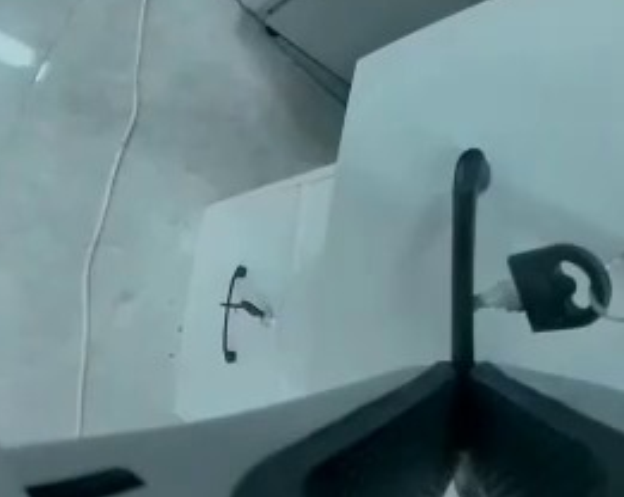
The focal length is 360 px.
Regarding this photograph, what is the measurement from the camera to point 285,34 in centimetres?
67.7

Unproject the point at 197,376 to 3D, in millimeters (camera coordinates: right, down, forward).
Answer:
(-166, 178, 539)

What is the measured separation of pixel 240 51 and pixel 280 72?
9.5cm

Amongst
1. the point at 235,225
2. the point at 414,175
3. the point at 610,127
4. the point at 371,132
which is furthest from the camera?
the point at 235,225

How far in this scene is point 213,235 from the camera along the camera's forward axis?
1.890 ft

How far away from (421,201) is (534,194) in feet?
0.159

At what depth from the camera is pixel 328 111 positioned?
799 millimetres

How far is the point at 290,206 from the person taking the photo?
43.1 centimetres

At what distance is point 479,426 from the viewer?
0.313 feet

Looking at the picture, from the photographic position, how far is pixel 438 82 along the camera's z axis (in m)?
0.154

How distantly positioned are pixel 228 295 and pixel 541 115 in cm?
41.9

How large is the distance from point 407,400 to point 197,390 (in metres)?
0.511

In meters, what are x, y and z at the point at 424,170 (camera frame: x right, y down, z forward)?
(0.047, -0.033, 0.149)

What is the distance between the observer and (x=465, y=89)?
14.0 cm

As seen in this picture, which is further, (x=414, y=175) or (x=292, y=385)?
(x=292, y=385)

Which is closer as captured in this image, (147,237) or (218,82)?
(147,237)

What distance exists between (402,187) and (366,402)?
0.099m

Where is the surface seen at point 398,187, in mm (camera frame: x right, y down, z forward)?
(37, -27, 158)

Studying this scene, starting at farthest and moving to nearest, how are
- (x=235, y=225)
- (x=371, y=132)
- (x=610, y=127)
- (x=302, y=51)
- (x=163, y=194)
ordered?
(x=302, y=51) > (x=163, y=194) > (x=235, y=225) > (x=371, y=132) > (x=610, y=127)

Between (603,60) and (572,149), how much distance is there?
41 mm

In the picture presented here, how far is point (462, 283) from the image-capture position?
0.112 metres

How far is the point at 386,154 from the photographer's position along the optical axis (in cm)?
16.9

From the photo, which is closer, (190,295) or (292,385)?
(292,385)
